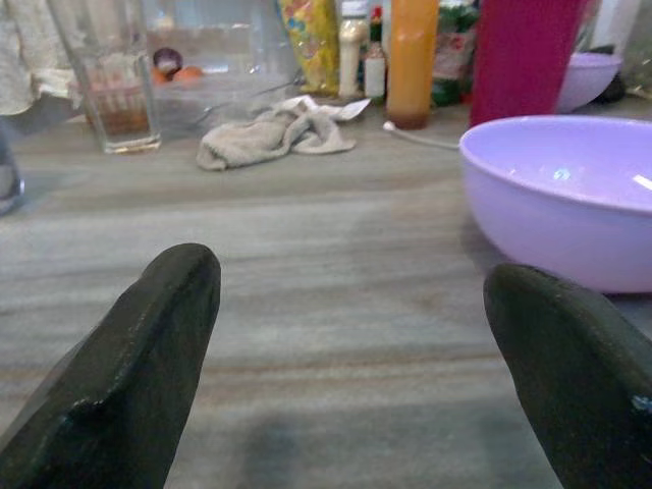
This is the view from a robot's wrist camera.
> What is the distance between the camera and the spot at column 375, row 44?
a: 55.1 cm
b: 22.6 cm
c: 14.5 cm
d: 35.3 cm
a
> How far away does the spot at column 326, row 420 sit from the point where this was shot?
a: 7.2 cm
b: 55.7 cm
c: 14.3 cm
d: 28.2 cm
c
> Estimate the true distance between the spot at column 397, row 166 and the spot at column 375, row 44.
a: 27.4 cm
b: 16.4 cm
a
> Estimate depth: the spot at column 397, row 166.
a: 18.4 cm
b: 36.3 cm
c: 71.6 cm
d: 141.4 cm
b
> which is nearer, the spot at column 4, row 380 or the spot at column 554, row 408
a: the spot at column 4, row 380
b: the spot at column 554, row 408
b
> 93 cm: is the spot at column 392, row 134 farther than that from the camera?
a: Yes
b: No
b
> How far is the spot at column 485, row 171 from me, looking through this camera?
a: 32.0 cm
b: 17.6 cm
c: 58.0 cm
b
